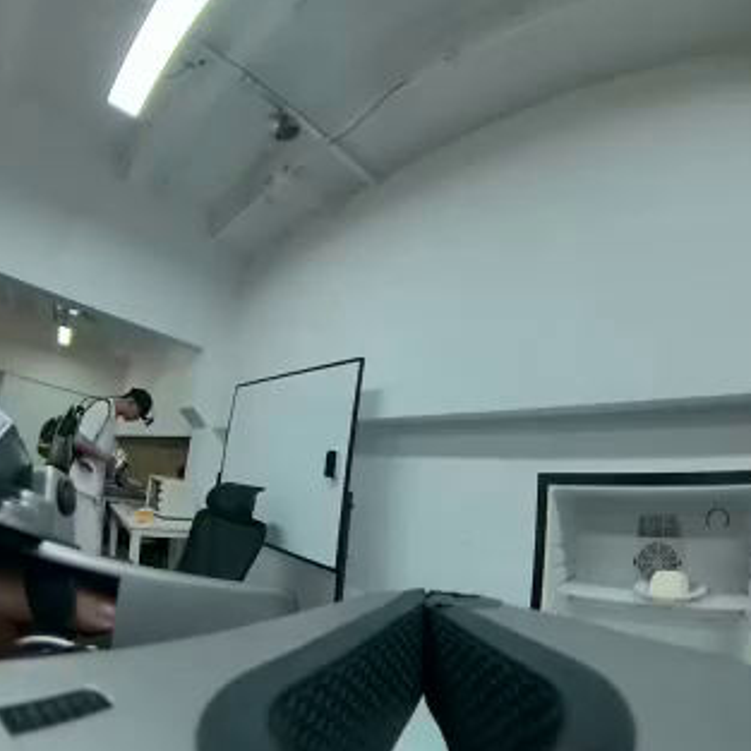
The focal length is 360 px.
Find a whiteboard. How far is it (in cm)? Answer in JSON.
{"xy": [291, 421], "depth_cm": 170.7}
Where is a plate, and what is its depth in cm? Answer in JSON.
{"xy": [644, 589], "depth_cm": 53.6}
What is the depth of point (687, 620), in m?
0.562
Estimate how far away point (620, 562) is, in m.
0.675
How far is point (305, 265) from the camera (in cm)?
236.3
